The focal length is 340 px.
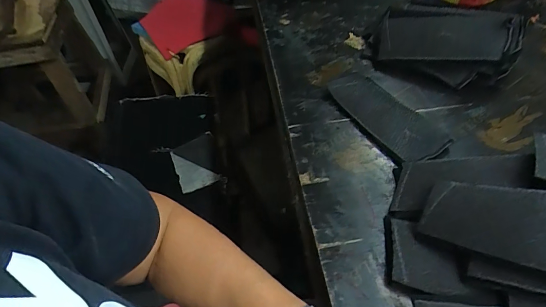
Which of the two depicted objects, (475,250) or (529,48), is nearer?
(475,250)

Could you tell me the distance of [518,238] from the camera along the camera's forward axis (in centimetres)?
29.0

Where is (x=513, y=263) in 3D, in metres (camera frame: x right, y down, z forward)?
(0.201, 0.092, 0.283)

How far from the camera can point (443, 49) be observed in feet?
1.612

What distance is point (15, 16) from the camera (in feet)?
4.357

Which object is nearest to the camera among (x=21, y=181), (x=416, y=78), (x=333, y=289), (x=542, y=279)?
(x=21, y=181)

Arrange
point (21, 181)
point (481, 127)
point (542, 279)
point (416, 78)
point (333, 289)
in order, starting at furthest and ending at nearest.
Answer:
1. point (416, 78)
2. point (481, 127)
3. point (333, 289)
4. point (542, 279)
5. point (21, 181)

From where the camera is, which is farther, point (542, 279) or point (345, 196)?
point (345, 196)

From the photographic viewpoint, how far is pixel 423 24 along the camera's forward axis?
0.496 m

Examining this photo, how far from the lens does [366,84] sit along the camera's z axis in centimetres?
50.3

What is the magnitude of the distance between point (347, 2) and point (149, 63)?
828mm

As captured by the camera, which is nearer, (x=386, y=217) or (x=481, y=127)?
(x=386, y=217)

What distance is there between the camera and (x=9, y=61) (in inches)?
45.23

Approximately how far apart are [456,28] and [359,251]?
35.4 cm

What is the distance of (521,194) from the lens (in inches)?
12.28

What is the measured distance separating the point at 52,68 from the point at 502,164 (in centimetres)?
143.1

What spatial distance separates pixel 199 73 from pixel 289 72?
0.662 m

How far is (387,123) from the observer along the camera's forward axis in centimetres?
45.2

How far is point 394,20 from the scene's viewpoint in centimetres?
51.5

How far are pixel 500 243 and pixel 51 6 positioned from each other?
1.578 m

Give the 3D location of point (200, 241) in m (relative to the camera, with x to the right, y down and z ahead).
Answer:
(-0.070, 0.085, 0.326)

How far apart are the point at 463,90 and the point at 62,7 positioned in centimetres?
169.7

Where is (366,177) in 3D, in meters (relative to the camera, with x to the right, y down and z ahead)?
(0.114, 0.029, 0.413)
